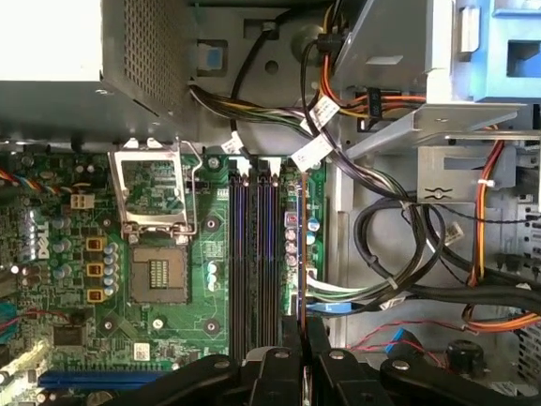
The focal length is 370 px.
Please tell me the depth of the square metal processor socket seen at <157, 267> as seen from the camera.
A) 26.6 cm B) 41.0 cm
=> A
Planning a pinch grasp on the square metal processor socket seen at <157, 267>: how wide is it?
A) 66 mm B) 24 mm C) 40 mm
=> C
